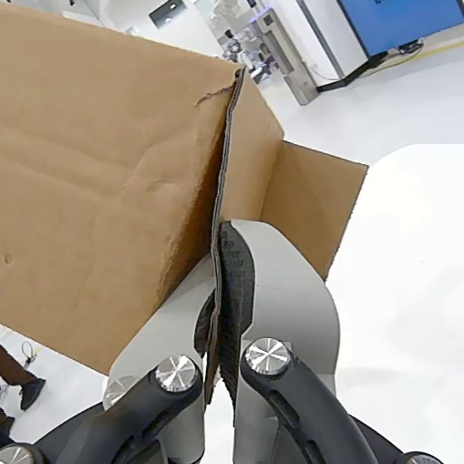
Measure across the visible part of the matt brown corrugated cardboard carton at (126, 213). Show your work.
Physical size ≈ 8.5 cm
Endpoints: (86, 364), (171, 48)
Apparent size = √((171 − 86)² + (364 − 48)²) = 327 px
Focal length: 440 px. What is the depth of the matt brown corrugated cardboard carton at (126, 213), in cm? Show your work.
Depth = focal length × physical size ÷ apparent size = 440 × 8.5 ÷ 327 = 11.4 cm
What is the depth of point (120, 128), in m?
0.111
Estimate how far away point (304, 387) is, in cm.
8.0
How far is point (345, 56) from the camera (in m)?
4.185
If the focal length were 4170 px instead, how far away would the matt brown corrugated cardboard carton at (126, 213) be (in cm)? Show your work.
Depth = focal length × physical size ÷ apparent size = 4170 × 8.5 ÷ 327 = 108.4 cm
